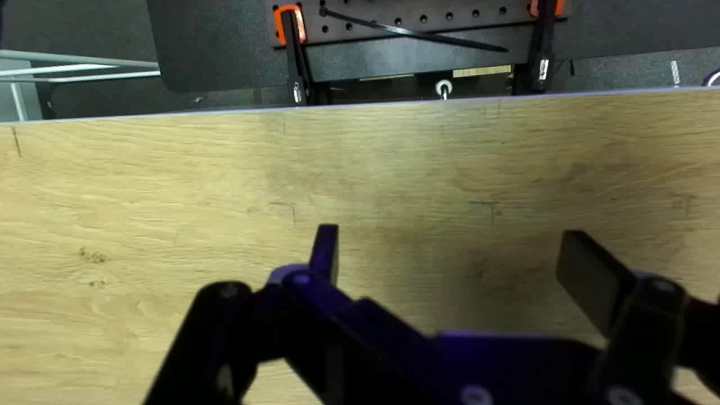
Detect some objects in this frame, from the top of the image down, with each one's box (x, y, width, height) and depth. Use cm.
1. black orange clamp: [529, 0, 36, 93]; 38.6 cm
2. black orange clamp: [274, 5, 41, 101]; 40.3 cm

